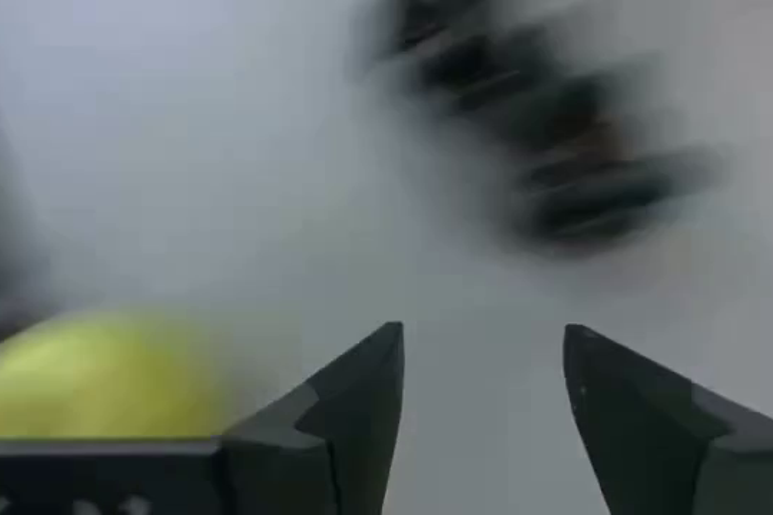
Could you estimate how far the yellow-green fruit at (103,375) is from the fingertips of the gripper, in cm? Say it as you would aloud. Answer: fifteen centimetres
